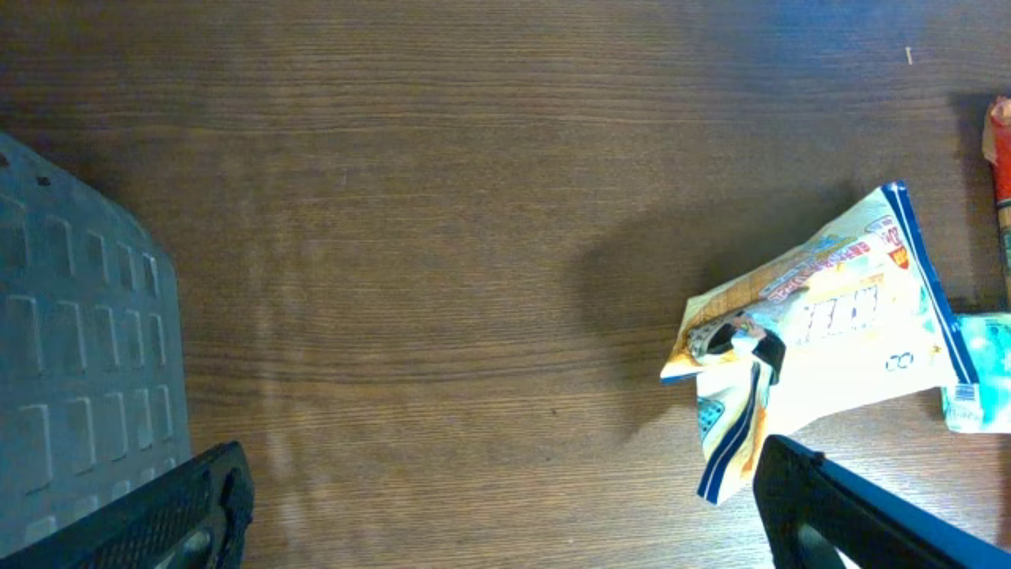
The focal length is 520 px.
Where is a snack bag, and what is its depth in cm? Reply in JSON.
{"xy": [822, 342], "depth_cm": 29.9}
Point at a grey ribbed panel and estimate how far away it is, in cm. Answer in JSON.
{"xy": [79, 364], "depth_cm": 20.8}
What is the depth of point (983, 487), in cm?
34.2
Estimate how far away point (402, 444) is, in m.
0.313
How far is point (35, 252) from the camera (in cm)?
19.3
